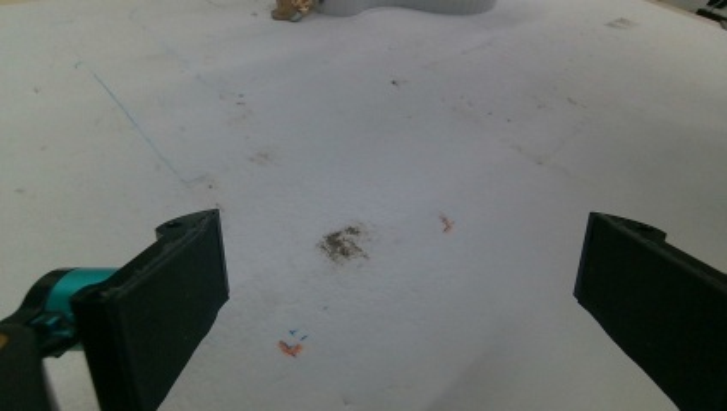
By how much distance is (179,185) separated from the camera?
0.626 ft

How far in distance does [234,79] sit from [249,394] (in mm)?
210

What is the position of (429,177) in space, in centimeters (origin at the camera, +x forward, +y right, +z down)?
(21.8, 3.8, -1.7)

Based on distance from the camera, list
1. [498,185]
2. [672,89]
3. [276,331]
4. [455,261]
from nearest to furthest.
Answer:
[276,331] < [455,261] < [498,185] < [672,89]

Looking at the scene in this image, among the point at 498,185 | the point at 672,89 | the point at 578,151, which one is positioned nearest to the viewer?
the point at 498,185

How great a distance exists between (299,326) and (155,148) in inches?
5.27

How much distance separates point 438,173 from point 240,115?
128 millimetres

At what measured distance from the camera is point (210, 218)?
0.300 ft

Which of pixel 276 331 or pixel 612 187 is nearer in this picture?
pixel 276 331

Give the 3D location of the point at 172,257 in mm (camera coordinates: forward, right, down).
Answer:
(72, -37, 10)

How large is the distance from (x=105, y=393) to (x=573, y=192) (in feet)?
0.79

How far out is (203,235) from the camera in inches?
3.35

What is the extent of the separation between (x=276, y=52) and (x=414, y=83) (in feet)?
0.37

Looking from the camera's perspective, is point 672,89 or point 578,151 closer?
point 578,151

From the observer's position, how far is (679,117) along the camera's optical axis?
1.007 ft

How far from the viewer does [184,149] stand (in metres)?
0.21

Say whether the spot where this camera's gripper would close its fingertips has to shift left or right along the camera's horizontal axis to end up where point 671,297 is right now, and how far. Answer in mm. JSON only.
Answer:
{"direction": "right", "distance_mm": 50}

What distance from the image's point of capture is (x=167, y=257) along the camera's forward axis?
0.07m

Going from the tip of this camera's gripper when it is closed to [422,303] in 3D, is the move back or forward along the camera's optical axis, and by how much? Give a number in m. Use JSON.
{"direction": "forward", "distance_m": 0.050}

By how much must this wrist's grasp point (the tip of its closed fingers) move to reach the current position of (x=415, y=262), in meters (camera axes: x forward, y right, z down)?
(0.064, 0.015, 0.020)

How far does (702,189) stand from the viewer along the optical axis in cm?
24.4

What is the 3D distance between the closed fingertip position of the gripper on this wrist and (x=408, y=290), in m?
0.06

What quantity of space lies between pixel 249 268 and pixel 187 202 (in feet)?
0.17

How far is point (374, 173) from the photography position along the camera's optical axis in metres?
0.21

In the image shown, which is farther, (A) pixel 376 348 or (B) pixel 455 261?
(B) pixel 455 261

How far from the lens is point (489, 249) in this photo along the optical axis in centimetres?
18.8

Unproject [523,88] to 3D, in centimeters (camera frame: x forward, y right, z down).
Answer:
(30.6, 13.2, -9.7)
